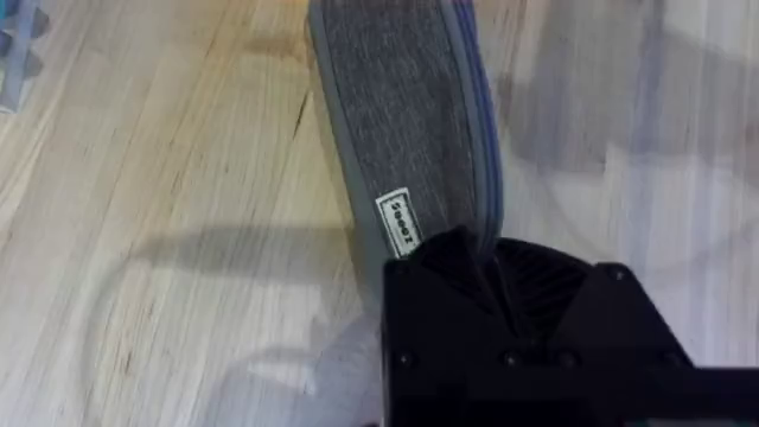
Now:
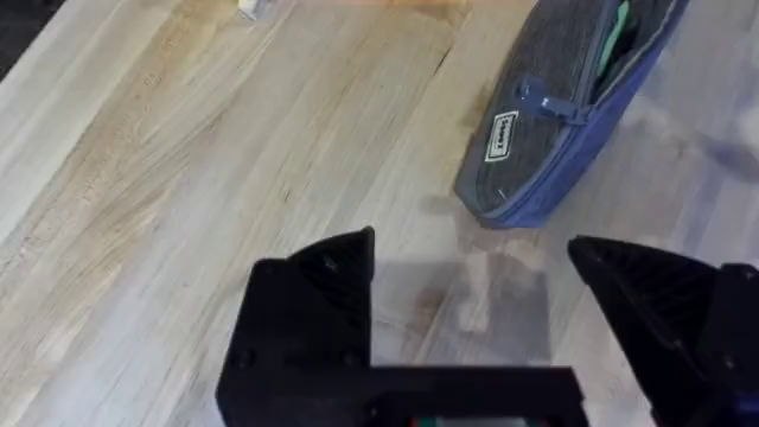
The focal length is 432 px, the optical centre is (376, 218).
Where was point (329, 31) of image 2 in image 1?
[131, 105]
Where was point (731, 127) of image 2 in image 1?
[646, 123]
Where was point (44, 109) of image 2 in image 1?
out of view
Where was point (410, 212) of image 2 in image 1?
[308, 334]
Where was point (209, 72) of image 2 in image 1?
out of view
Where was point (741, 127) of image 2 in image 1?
[656, 121]
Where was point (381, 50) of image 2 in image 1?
[213, 117]
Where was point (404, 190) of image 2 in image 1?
[293, 306]
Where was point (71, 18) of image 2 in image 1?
out of view
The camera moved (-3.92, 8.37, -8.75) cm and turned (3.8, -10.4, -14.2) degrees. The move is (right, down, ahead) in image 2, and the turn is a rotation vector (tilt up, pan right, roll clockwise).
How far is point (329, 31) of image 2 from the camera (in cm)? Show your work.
Match in image 1: (131, 105)
Lens distortion: small
Without the rotation = (131, 105) rotated by (-3.8, 10.4, 14.2) degrees = (256, 100)
Parallax in x = 256 − 329 = -73 px
Pixels from centre = 256 − 376 = -120 px
Depth = (focal length × move right − pixels from centre × move ahead) ÷ parallax = (432 × (-3.92) − (-120) × (-8.75)) ÷ (-73) = (-1693.44 − 1050) ÷ (-73) = -2743.44 ÷ (-73) = 37.6 cm
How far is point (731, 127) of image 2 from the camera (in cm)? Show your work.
Match in image 1: (646, 123)
Lens distortion: small
Without the rotation = (646, 123) rotated by (-3.8, 10.4, 14.2) degrees = (782, 230)
Parallax in y = 230 − 127 = 103 px
Pixels from centre = 230 − 218 = 12 px
Depth = (focal length × move down − pixels from centre × move ahead) ÷ parallax = (432 × 8.37 − 12 × (-8.75)) ÷ 103 = (3615.84 − (-105)) ÷ 103 = 3720.84 ÷ 103 = 36.1 cm
